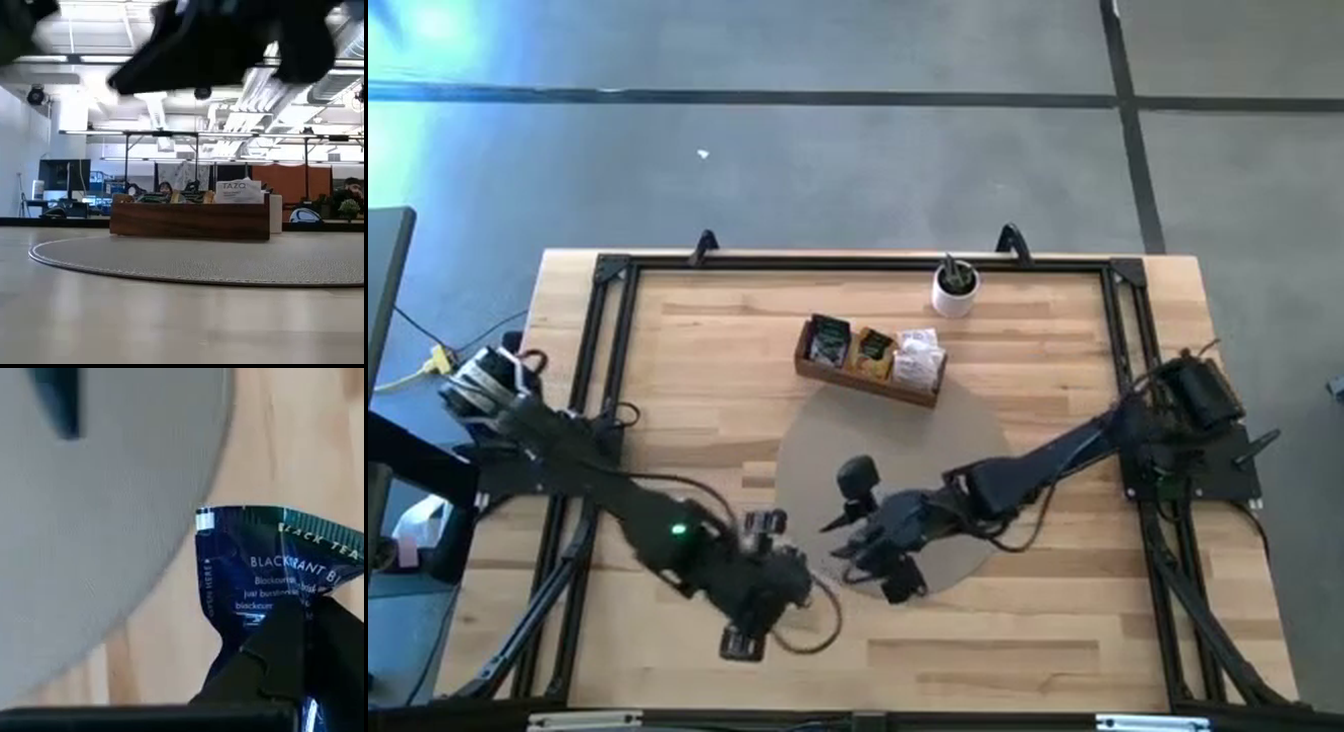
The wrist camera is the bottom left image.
Of the dark tea sachet at (x=277, y=561) and the surface at (x=58, y=636), which sits deeper in the scene? The surface at (x=58, y=636)
Estimate the camera's range to the surface at (x=341, y=433). A rough figure will do. 203 mm
Range to the surface at (x=321, y=396)? A rough figure will do. 206 mm
Quick one: depth of the surface at (x=101, y=431)? A rough figure will do. 219 mm
Tell me the distance from the viewpoint to the surface at (x=57, y=444). A rough figure will do. 222 mm
How much distance separates the camera from the surface at (x=188, y=607)? A rough figure will do. 208 mm
Depth estimate for the surface at (x=179, y=564), please. A rough figure will do. 210 mm
